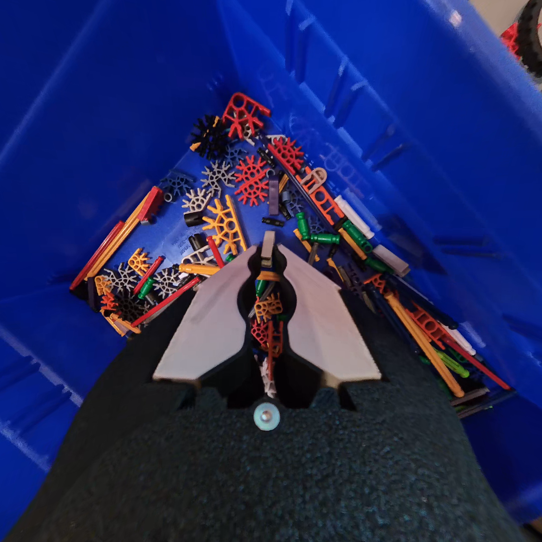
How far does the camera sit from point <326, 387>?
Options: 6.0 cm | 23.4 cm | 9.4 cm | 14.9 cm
6.0 cm
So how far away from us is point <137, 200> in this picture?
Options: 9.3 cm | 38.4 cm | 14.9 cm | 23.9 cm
14.9 cm
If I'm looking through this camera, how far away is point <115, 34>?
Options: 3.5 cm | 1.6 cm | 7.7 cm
7.7 cm
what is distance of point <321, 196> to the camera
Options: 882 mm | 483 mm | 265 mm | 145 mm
145 mm
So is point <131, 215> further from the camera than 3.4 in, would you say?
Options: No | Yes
Yes
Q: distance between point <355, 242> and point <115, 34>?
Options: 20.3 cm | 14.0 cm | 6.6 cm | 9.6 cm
14.0 cm
